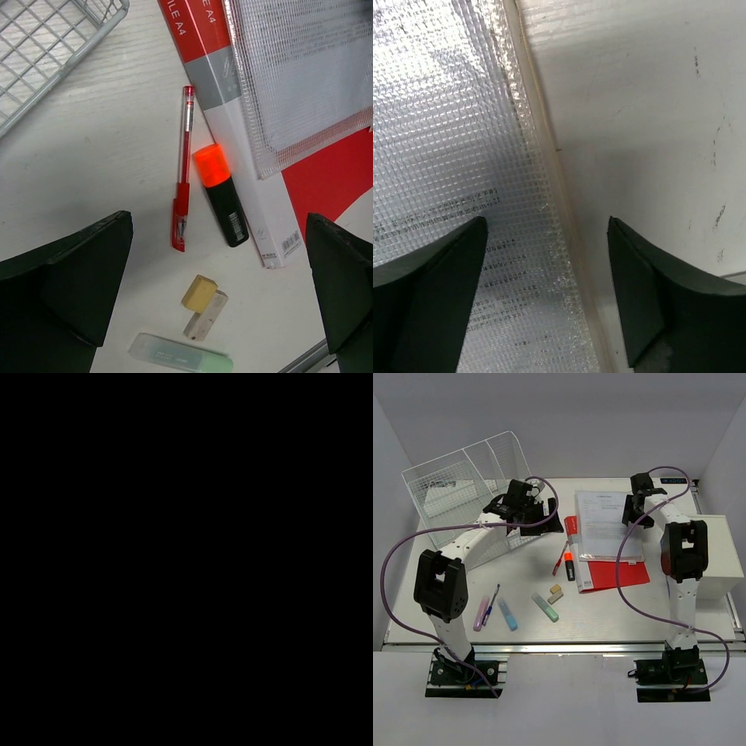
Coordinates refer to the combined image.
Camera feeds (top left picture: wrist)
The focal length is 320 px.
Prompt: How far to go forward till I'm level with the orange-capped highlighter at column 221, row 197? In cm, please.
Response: 9.3 centimeters in the pointing direction.

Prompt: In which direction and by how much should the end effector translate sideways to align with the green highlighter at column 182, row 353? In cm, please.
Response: Roughly 4.0 centimeters to the left.

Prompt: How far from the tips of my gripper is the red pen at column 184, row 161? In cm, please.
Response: The gap is 13.7 centimeters.

